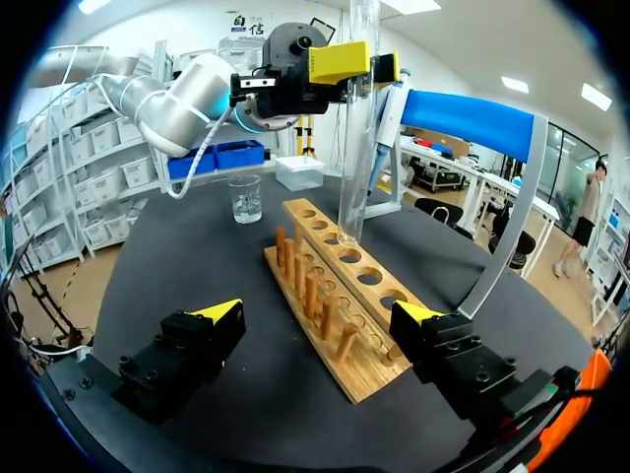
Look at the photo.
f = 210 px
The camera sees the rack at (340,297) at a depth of 233 millimetres.
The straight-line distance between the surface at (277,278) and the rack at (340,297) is 86 millimetres.
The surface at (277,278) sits 263 millimetres from the camera.
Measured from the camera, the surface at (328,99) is 175 millimetres away.
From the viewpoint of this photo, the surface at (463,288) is 254 millimetres away.
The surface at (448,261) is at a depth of 310 millimetres.
